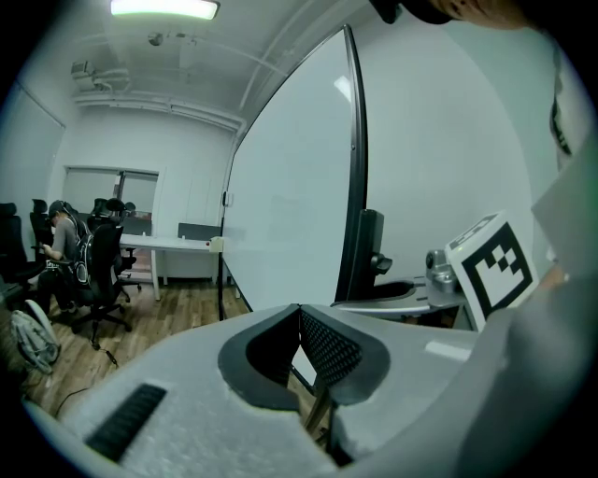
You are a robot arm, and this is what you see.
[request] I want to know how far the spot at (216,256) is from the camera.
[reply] The spot at (216,256) sits about 88.7 inches away.
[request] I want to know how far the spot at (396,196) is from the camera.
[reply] The spot at (396,196) sits about 22.8 inches away.
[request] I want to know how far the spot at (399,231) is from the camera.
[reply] The spot at (399,231) sits about 22.2 inches away.
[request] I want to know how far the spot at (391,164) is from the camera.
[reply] The spot at (391,164) sits about 23.5 inches away.
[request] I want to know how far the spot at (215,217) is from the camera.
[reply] The spot at (215,217) sits about 88.3 inches away.
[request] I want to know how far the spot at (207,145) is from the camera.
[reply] The spot at (207,145) sits about 79.2 inches away.
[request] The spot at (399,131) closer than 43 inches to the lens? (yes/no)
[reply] yes
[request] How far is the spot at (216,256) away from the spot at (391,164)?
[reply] Looks like 103.7 inches.
